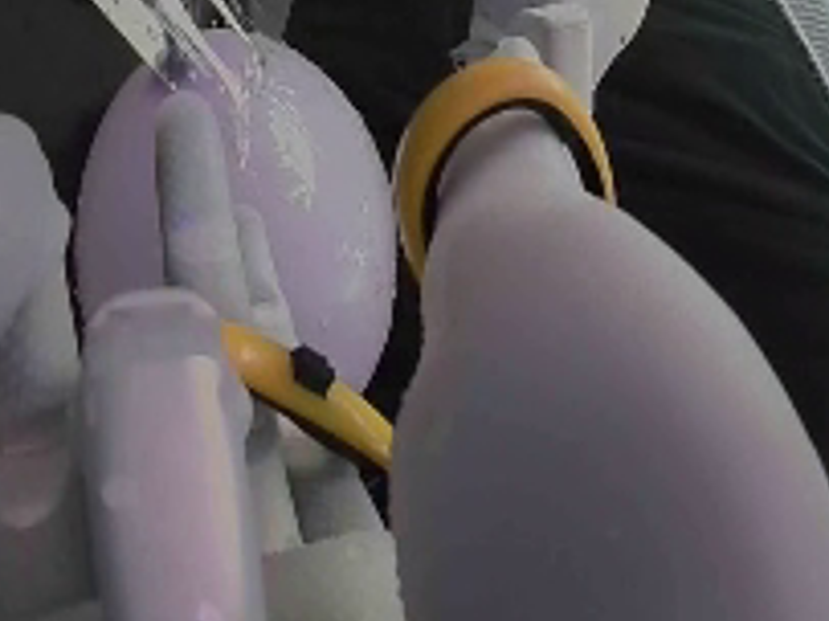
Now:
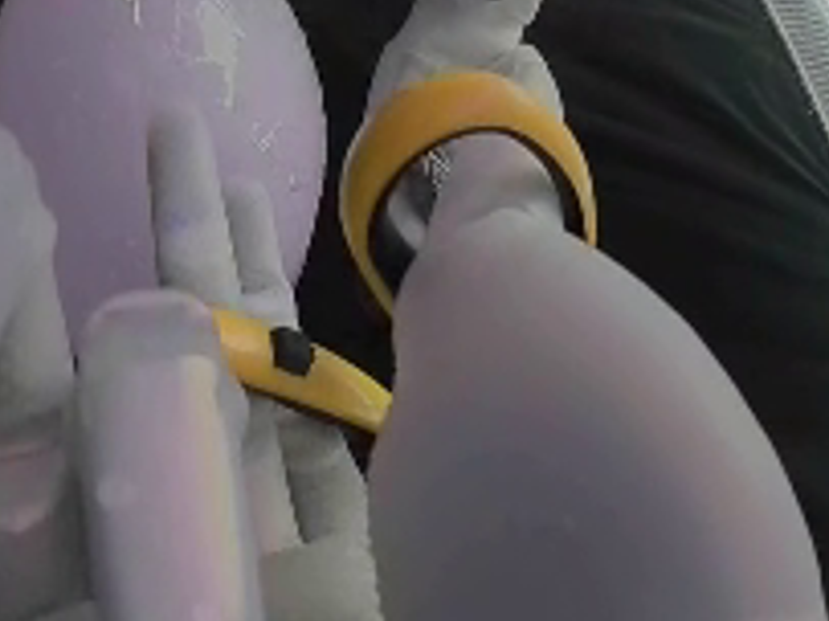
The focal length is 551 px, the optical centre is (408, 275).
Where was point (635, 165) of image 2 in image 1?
[665, 187]
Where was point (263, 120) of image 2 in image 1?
[355, 239]
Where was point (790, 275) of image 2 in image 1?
[823, 280]
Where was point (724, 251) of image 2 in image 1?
[757, 263]
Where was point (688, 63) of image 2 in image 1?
[710, 77]
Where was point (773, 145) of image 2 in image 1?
[799, 150]
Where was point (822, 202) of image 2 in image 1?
out of view
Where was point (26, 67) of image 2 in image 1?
[133, 209]
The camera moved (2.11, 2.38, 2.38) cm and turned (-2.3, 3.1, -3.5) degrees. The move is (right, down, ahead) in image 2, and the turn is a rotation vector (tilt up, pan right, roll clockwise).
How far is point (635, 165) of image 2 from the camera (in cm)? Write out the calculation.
In image 1: (665, 187)
Lens distortion: too large to triangulate
Estimated depth: about 114.7 cm
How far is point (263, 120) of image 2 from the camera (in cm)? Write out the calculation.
In image 1: (355, 239)
Lens distortion: too large to triangulate
Estimated depth: about 19.7 cm
